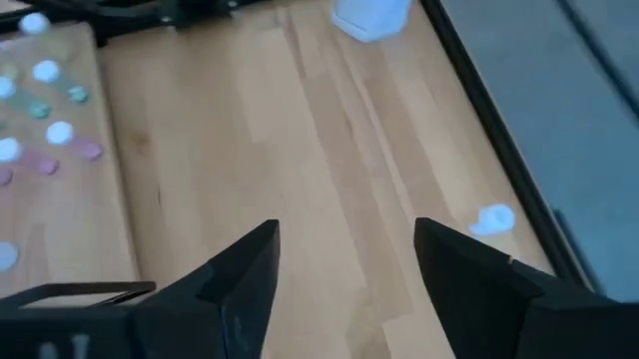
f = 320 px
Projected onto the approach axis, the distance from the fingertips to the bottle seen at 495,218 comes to 24.7 cm.
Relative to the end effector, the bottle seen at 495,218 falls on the right.
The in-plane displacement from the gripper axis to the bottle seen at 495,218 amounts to 20.1 cm right and 12.6 cm down.
